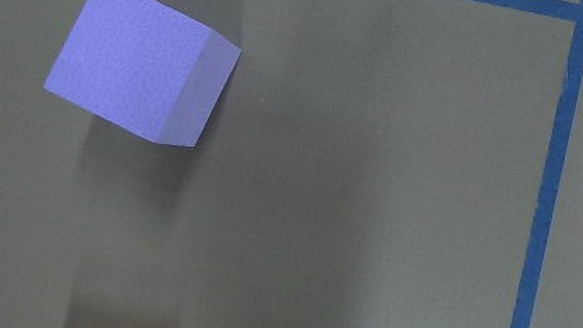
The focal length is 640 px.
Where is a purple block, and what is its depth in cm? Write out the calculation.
Position in the image: (138, 64)
Opposite edges: (71, 30), (215, 102)
Size in the image = sqrt((215 - 71)^2 + (102 - 30)^2) = 161 px
Physical size: about 8.0 cm
Depth = focal length * physical size / size in the image = 640 * 8.0 / 161 = 31.8 cm
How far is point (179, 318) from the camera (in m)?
0.359
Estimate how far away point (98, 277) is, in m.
0.361
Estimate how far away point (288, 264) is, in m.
0.359
